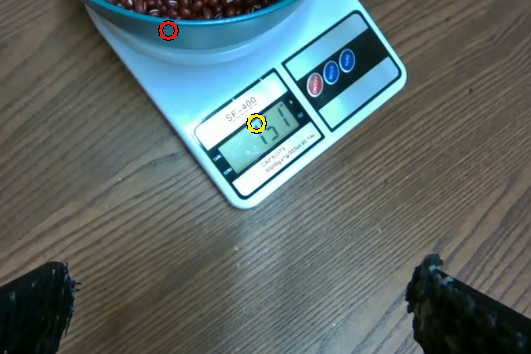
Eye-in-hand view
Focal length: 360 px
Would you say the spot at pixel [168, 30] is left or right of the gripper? Left
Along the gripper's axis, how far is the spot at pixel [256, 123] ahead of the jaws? 14.2 cm
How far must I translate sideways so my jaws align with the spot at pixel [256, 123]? 0.6 cm right
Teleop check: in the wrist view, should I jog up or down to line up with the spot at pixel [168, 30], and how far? 5.4 cm up
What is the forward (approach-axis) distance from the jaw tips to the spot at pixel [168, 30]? 8.9 cm
